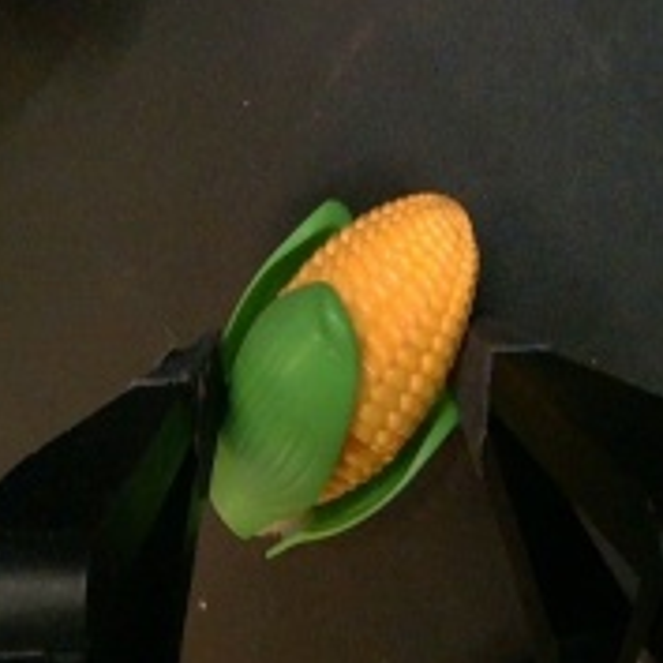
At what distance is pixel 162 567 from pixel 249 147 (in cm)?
9.3

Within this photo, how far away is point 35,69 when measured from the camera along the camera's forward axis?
0.588 feet

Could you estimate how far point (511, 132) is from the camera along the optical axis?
0.153m

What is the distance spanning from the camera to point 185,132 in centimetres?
17.2

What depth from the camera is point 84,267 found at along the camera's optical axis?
7.34 inches

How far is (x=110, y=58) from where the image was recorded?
0.569ft

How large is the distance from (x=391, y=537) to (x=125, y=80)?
130mm

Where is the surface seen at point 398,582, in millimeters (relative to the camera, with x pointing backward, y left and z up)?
(-180, -20, -56)

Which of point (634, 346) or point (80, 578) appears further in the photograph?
point (634, 346)

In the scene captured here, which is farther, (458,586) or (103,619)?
(458,586)

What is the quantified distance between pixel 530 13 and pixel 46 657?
0.145m

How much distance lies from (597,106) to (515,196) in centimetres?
2.6

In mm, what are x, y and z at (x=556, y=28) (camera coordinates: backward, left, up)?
(-147, -57, 58)

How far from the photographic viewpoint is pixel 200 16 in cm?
16.5

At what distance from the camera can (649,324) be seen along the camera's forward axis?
0.153 meters

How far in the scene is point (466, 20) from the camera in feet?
0.495

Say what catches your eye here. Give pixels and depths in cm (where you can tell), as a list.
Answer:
- matt black table (578, 31): 14.6 cm
- corn (350, 368)
